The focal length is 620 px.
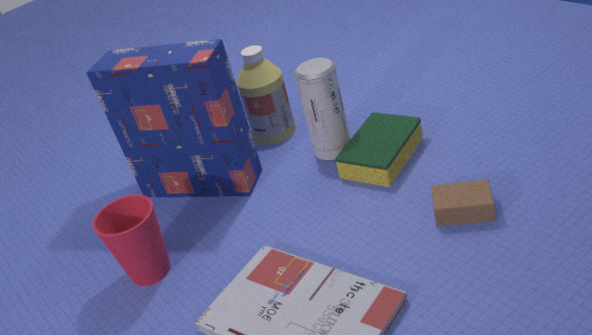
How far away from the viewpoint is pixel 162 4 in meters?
1.555

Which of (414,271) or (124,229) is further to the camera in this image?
(124,229)

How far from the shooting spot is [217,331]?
0.637 meters

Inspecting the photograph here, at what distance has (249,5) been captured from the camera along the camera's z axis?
141.4 cm

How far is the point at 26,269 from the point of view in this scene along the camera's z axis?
81.1cm

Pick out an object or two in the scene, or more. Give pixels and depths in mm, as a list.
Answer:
- bottle (265, 98): 880 mm
- box (178, 119): 780 mm
- cup (137, 242): 688 mm

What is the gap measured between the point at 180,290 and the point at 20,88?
80.7 cm

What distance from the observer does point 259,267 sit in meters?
0.700

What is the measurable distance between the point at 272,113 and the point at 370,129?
5.82 inches

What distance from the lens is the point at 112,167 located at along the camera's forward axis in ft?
3.184

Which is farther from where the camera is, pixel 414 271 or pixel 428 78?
pixel 428 78

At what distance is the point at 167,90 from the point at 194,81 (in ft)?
0.134

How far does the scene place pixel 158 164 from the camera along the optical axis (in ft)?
2.745

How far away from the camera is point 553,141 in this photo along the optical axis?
0.785 metres

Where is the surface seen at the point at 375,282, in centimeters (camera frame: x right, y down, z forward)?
(8.3, 11.9, 64.4)

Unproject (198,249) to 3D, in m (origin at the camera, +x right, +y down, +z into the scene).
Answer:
(-0.120, 0.101, 0.767)

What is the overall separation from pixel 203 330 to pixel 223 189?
22.9cm
